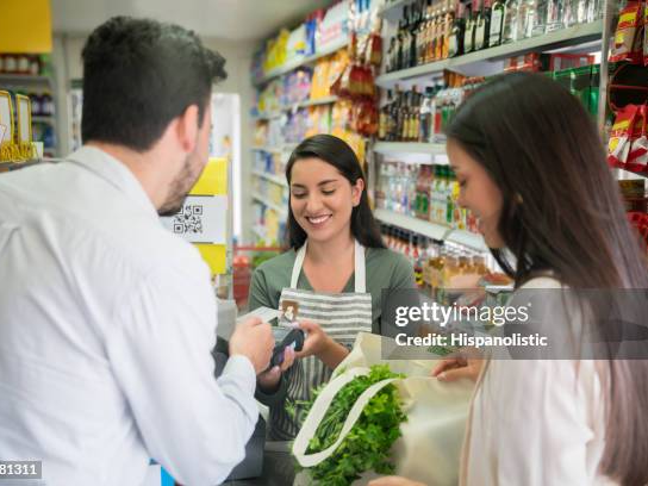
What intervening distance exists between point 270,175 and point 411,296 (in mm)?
6634

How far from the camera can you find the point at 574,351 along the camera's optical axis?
1.02 m

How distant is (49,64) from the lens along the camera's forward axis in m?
8.76

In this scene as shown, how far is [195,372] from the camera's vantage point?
1.05 metres

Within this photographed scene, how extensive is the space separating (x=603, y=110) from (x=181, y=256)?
1.67 m

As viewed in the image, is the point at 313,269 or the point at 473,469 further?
the point at 313,269

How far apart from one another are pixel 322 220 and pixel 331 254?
0.14 meters

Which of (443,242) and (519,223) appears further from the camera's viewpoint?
(443,242)

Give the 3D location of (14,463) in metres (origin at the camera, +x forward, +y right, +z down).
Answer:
(1.03, -0.49, 0.35)

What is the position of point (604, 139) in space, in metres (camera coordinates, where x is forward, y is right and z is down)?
(2.18, 0.93, -0.34)

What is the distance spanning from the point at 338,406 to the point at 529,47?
1914 millimetres

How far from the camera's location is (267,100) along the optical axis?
9.40 meters

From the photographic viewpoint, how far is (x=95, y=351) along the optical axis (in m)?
1.01

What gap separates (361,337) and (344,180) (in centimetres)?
90

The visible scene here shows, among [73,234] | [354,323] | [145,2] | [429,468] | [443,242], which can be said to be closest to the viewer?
[73,234]

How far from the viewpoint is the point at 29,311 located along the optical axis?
0.99m

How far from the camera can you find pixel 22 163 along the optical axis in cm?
209

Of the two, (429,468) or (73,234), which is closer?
(73,234)

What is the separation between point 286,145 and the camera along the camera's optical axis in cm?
753

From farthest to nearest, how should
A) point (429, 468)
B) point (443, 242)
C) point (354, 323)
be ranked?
point (443, 242) → point (354, 323) → point (429, 468)

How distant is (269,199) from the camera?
908 cm

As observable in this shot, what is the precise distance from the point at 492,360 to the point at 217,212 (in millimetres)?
1597

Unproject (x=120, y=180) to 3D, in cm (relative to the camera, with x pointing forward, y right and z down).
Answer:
(110, -34, -11)
